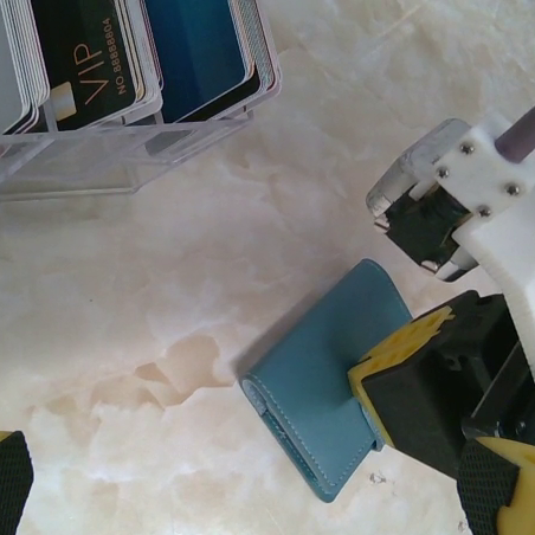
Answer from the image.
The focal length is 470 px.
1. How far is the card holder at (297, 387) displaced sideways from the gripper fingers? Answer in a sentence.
The left-right offset of the card holder at (297, 387) with respect to the end effector is 2.5 cm right.
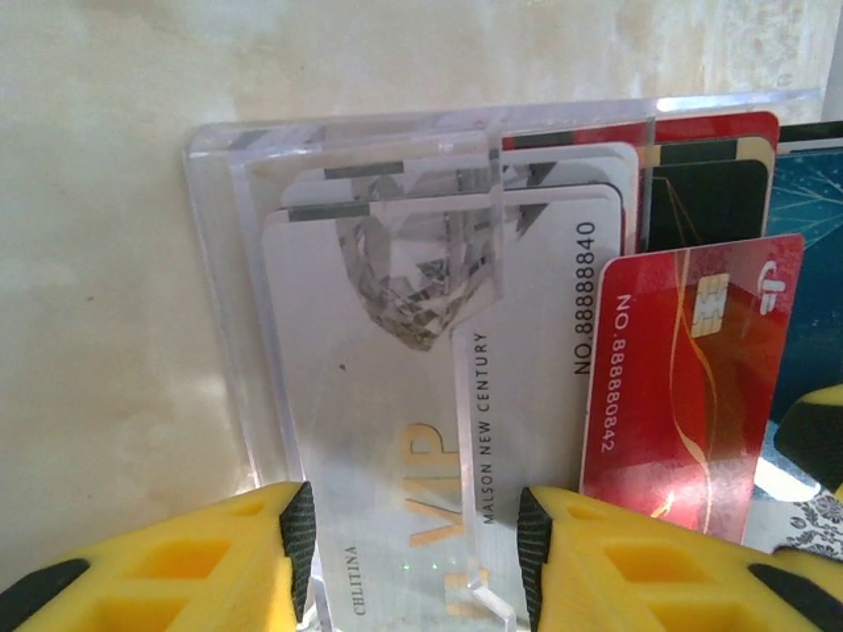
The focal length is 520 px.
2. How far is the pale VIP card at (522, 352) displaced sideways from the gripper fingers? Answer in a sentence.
The left-right offset of the pale VIP card at (522, 352) with respect to the end effector is 1.7 cm right.
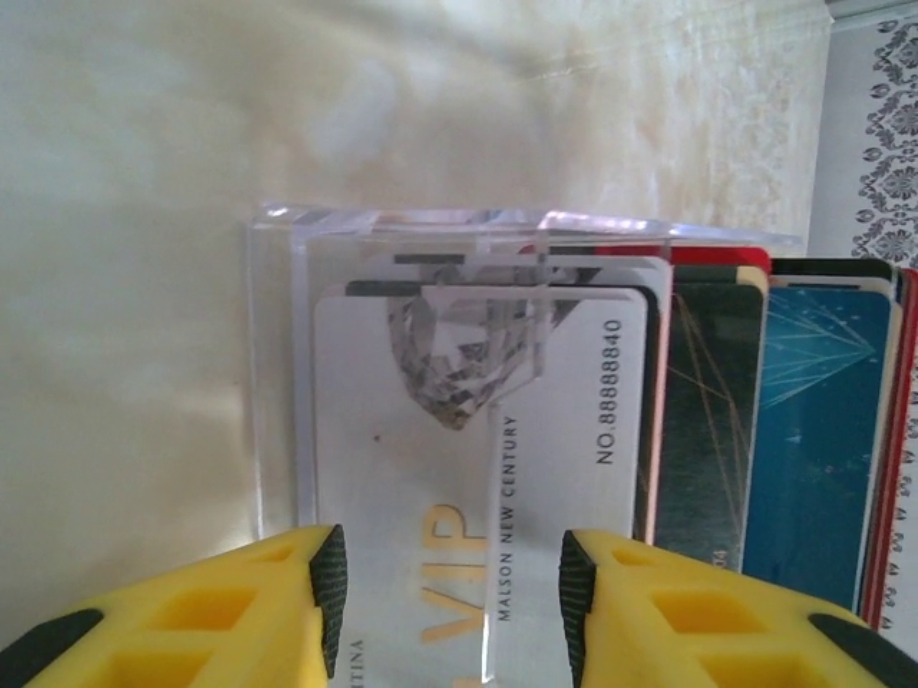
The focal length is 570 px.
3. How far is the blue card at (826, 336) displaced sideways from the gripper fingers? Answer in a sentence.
The left-right offset of the blue card at (826, 336) with respect to the end effector is 7.5 cm right.
